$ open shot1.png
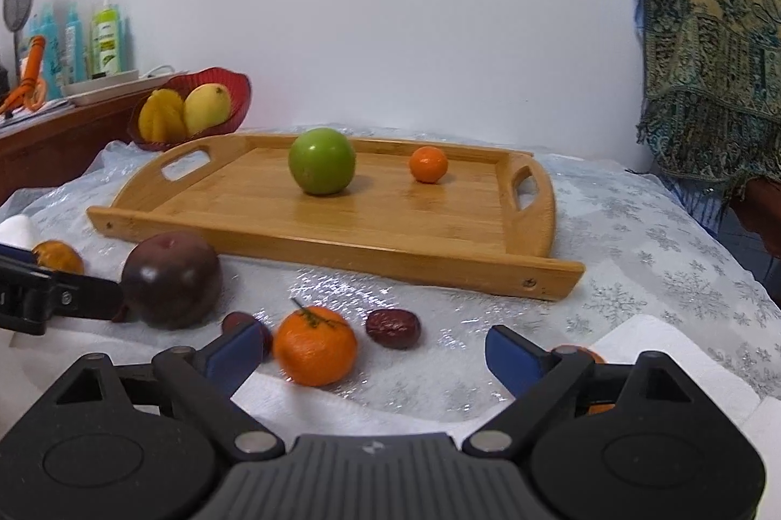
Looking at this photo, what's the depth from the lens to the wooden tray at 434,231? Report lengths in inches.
11.4 inches
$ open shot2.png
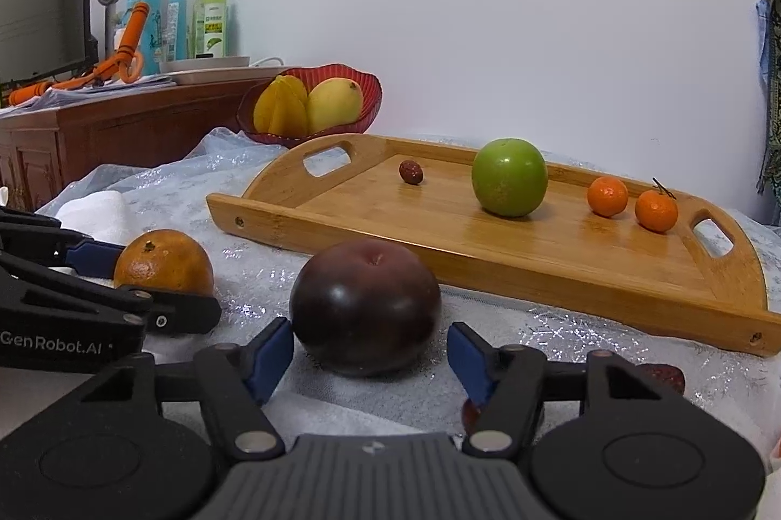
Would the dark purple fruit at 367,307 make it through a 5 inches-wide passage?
Yes
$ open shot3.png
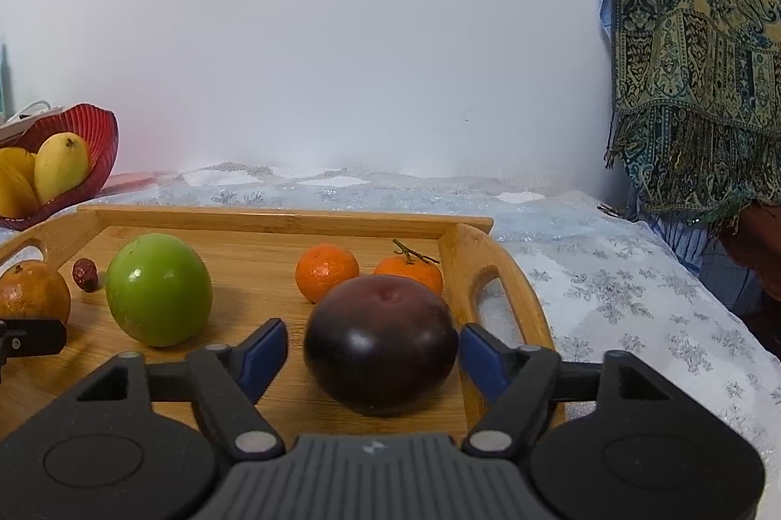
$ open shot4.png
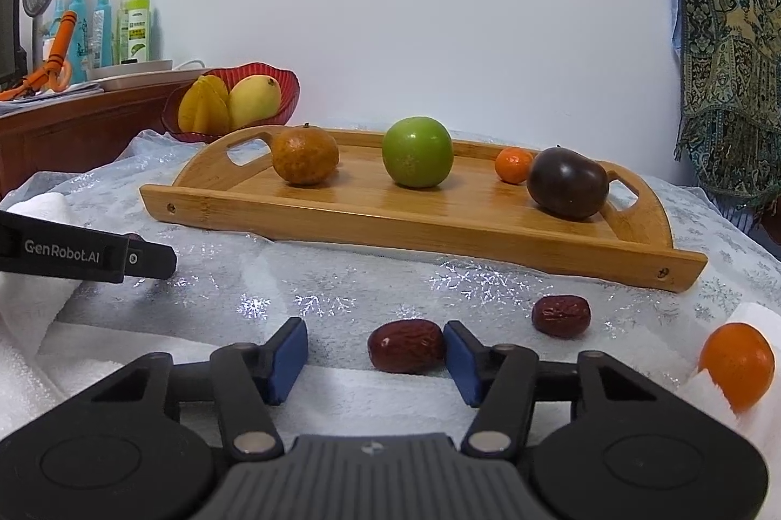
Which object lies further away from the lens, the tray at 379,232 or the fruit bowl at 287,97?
The fruit bowl
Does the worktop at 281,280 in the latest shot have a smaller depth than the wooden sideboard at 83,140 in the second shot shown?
Yes
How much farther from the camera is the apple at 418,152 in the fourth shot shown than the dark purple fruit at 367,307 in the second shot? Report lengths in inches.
6.0 inches
